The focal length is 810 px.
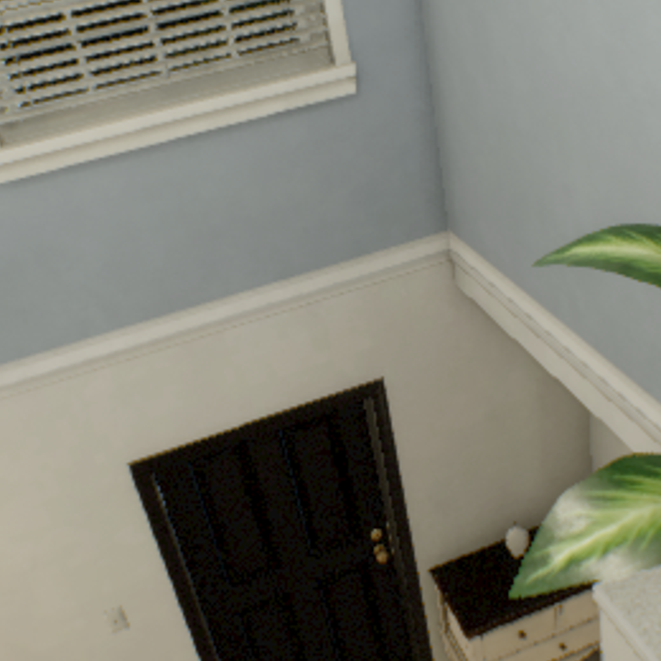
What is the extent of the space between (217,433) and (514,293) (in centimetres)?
137

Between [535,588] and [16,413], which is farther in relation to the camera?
[16,413]

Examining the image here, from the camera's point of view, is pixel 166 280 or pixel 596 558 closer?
pixel 596 558

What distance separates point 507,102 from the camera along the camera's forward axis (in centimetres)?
248

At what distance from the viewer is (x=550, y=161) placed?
7.69 ft

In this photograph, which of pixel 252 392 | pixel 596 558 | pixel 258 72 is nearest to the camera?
pixel 596 558

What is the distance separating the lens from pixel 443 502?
404 cm

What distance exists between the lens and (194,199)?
2962mm

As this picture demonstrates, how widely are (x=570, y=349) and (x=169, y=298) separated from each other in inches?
58.5

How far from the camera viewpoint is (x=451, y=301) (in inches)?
138

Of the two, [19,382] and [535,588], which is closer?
[535,588]

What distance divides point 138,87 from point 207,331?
0.98 meters

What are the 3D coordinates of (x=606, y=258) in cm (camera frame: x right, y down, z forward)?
(41, -11, 120)

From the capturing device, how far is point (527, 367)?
3805 mm

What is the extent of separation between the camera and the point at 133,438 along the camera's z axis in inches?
132

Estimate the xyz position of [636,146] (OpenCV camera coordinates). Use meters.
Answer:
(0.74, -0.45, 1.92)

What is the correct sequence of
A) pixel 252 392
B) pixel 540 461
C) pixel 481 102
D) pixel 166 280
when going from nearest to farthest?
pixel 481 102
pixel 166 280
pixel 252 392
pixel 540 461

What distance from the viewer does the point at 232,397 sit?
3.40 m

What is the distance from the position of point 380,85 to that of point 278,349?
44.7 inches

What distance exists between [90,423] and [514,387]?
1.90 m

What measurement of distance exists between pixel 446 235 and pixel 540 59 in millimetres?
1199

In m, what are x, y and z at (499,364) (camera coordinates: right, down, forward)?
(0.78, 0.14, 3.75)

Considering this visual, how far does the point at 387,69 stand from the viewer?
295 cm
